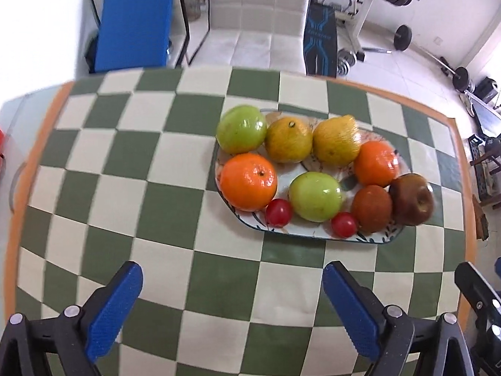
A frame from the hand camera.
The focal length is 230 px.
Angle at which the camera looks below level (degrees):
73
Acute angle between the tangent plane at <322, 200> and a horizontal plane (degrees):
18
